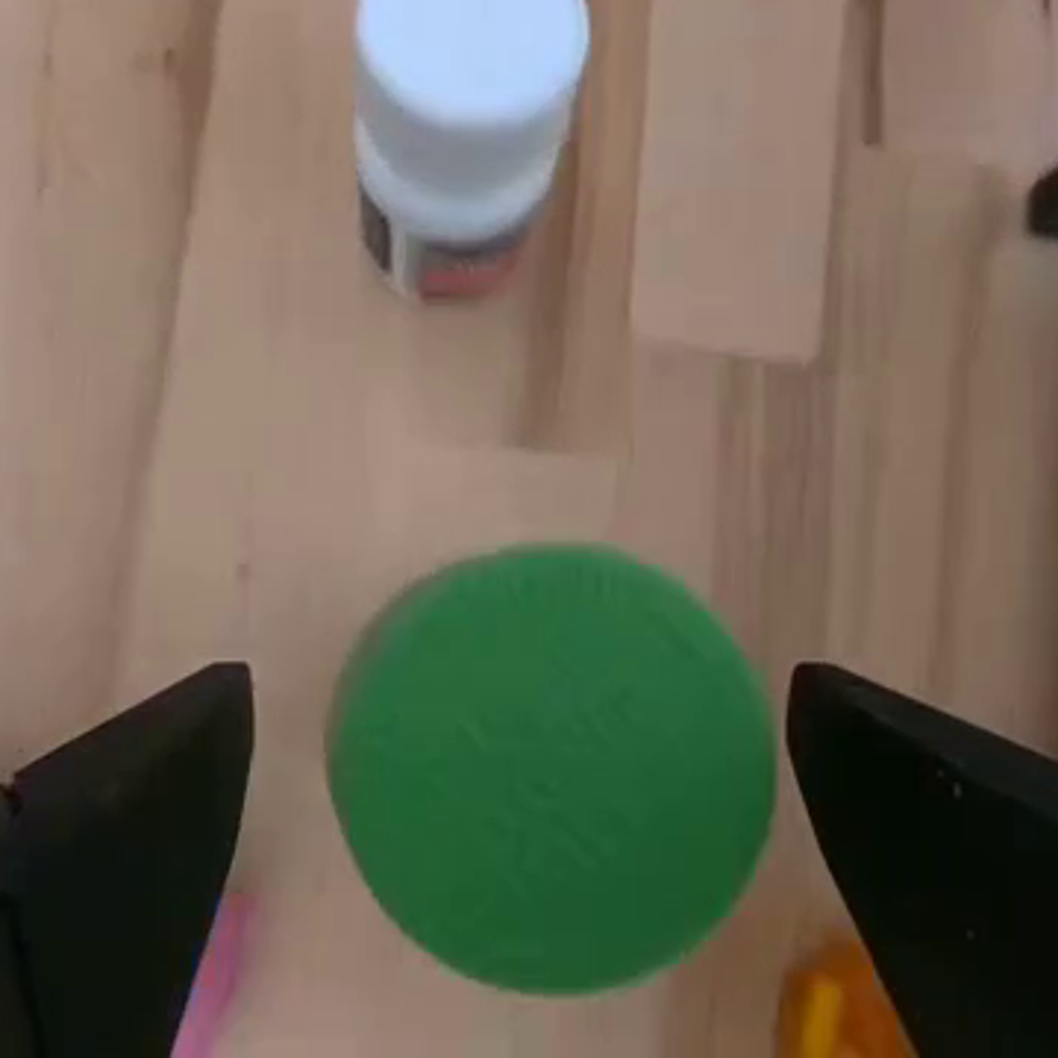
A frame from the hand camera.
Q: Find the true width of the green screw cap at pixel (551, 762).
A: 4.4 centimetres
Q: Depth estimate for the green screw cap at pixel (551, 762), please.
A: 9.1 centimetres
